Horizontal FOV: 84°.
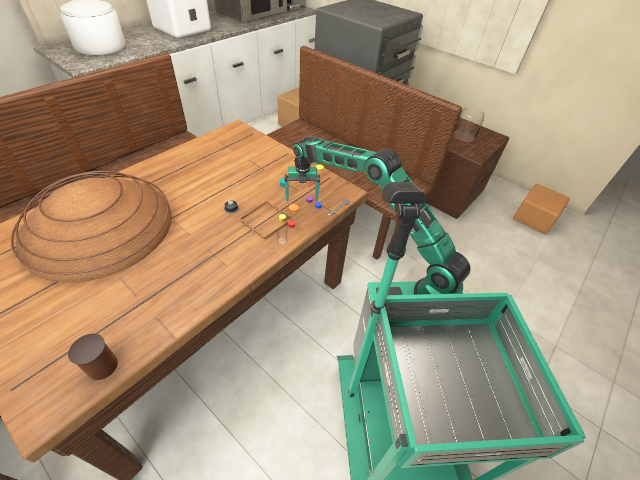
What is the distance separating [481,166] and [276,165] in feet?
5.033

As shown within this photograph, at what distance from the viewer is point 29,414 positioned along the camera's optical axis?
3.518ft

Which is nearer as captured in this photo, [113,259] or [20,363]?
[20,363]

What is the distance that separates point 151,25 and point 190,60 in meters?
0.579

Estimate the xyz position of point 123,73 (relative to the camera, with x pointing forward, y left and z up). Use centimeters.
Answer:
(215.6, 118.3, 100.2)

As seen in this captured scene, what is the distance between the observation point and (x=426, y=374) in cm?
118.3

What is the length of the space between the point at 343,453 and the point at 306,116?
232.3cm

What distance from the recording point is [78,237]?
1394mm

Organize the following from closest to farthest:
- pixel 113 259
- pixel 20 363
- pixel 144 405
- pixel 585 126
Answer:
pixel 20 363 → pixel 113 259 → pixel 144 405 → pixel 585 126

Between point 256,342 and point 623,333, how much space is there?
2351 millimetres

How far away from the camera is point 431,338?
1.276 meters

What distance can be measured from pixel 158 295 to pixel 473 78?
10.090 ft

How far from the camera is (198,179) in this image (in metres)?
1.878

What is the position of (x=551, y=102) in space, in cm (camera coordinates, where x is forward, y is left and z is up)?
(282.6, -182.7, 108.5)

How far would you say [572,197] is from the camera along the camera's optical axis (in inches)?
121.67

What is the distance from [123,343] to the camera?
4.072ft

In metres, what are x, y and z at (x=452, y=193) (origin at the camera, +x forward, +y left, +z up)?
(2.866, -1.061, 0.372)

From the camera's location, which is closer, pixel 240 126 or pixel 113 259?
pixel 113 259

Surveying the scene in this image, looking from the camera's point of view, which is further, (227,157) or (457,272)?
(227,157)

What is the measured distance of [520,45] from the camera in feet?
8.985

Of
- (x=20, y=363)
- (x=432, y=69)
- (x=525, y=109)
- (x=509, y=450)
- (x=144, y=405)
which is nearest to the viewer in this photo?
(x=509, y=450)

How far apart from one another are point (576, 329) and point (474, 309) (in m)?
1.552

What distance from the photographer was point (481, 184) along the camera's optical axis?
298.6 cm
